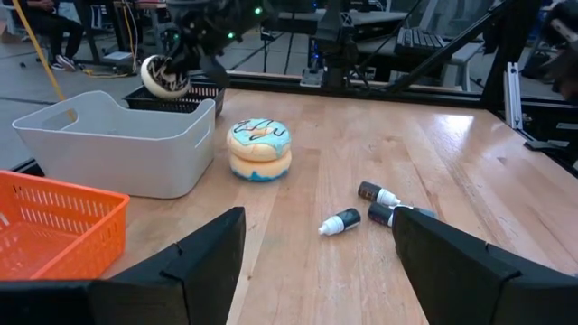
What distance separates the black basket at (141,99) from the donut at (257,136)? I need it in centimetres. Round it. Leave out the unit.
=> 25
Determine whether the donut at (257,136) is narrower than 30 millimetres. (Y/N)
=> N
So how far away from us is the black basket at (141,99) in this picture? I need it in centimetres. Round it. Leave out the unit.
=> 48
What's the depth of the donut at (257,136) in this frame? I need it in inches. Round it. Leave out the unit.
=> 14
